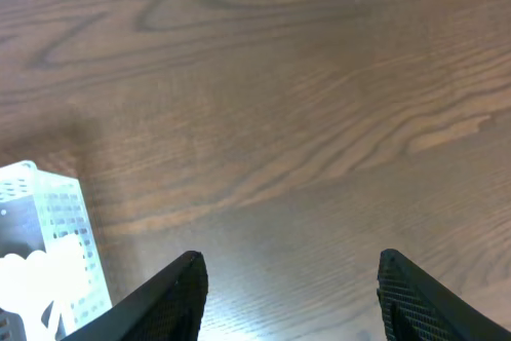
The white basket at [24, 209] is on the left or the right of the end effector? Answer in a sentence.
To reach the white basket, the hand has to go left.
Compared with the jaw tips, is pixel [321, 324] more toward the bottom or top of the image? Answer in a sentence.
Pixel [321, 324] is closer to the bottom edge than the jaw tips.
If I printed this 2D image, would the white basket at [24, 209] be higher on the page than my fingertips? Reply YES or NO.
YES.
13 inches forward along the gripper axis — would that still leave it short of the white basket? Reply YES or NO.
NO.
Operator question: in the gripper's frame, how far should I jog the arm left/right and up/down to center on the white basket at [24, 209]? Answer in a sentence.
The alignment correction needed for the white basket at [24, 209] in gripper coordinates is 12.2 inches left and 5.8 inches down.
